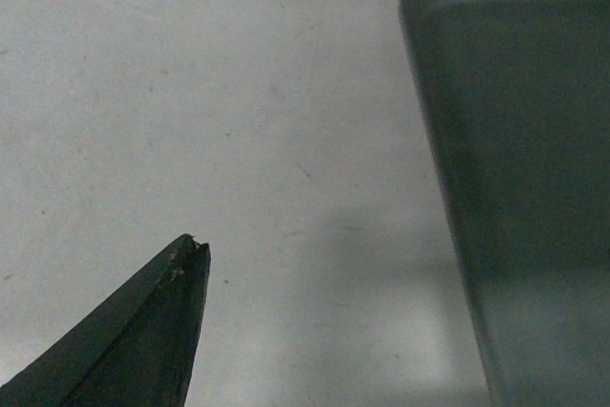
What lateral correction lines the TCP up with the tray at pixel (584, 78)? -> 76 mm to the right, roughly.
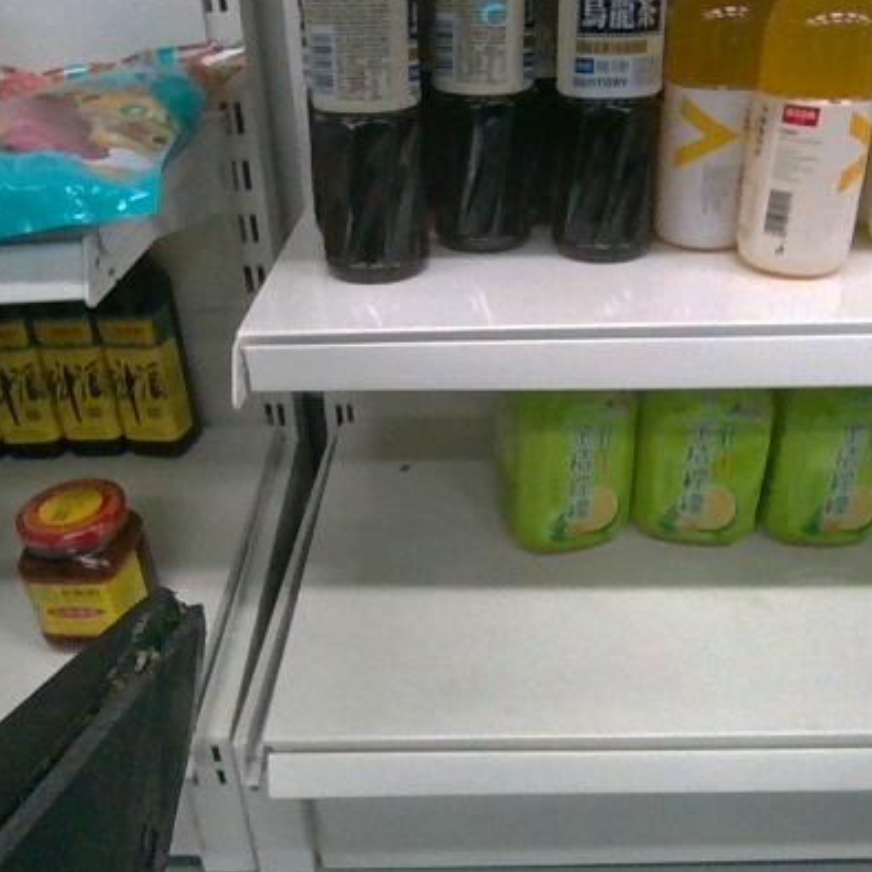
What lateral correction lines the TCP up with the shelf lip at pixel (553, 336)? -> 40 mm to the right, roughly.
